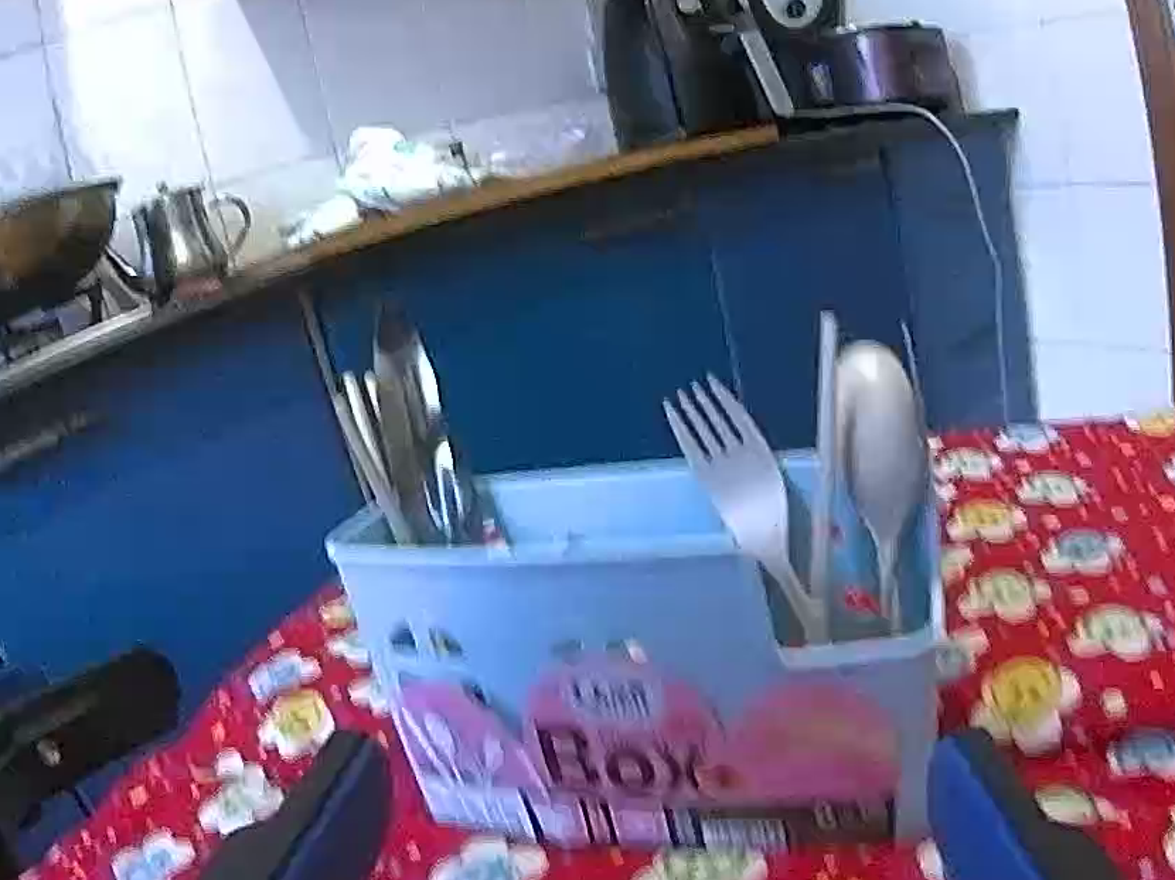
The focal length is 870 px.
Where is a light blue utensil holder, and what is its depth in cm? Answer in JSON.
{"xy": [593, 676], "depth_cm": 24.7}
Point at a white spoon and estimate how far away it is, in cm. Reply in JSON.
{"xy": [884, 433], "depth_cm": 25.5}
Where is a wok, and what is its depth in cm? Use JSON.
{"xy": [27, 255], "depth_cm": 66.1}
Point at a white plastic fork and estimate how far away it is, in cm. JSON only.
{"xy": [719, 440], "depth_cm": 27.8}
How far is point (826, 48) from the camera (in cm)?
128.8
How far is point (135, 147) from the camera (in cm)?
96.7
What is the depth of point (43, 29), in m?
0.835
